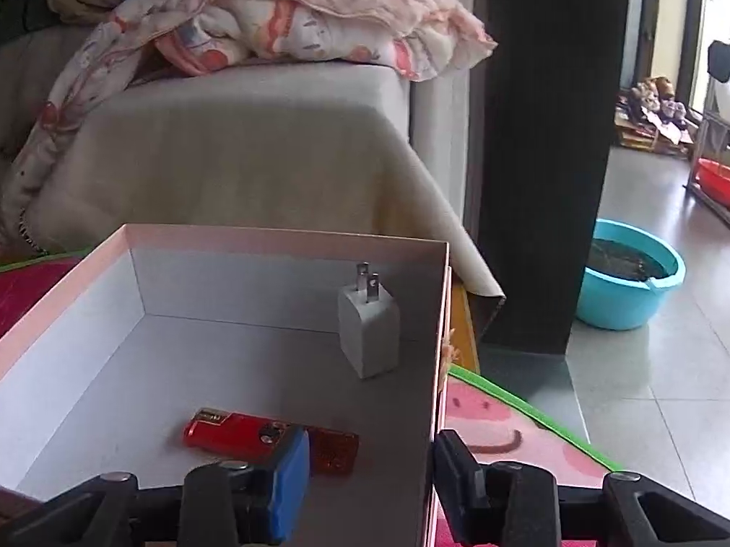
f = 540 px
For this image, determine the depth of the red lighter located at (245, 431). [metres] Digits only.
0.212

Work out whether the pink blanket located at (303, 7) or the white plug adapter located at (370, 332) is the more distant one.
pink blanket

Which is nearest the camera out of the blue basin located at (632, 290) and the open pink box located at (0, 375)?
open pink box

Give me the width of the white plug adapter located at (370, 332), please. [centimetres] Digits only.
2.9

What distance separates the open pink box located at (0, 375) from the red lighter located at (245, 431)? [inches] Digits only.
4.3

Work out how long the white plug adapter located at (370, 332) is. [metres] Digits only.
0.054

